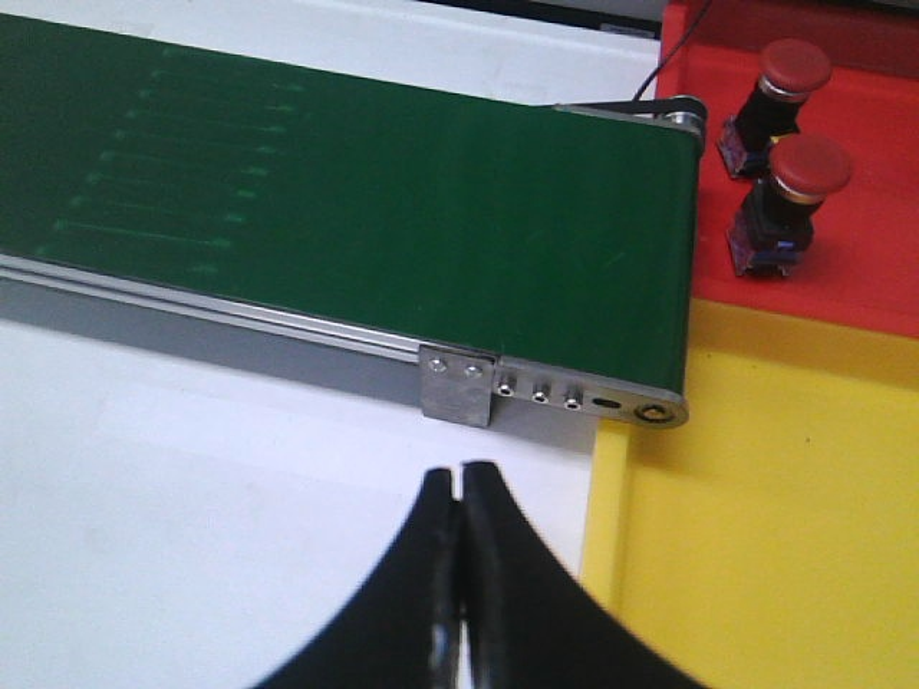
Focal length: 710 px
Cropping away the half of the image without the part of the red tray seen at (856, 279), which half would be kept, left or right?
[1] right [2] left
1
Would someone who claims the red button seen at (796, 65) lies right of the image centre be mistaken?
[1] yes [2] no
2
